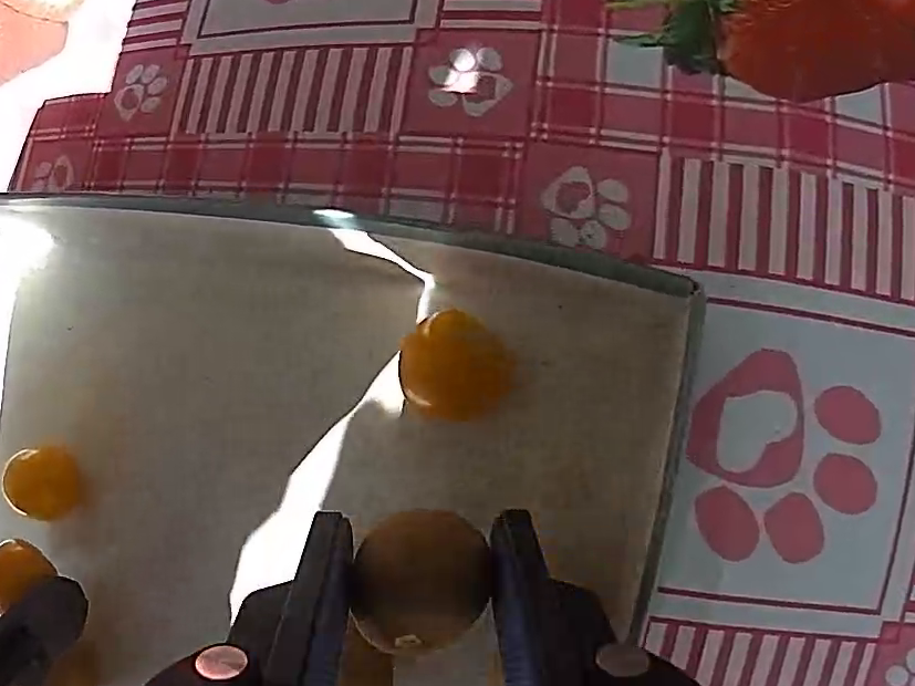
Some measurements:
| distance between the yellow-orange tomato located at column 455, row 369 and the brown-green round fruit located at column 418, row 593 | 4.2 cm |
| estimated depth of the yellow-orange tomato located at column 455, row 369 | 12.7 cm |
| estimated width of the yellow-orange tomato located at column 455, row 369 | 2.1 cm |
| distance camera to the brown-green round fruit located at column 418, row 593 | 10.8 cm |
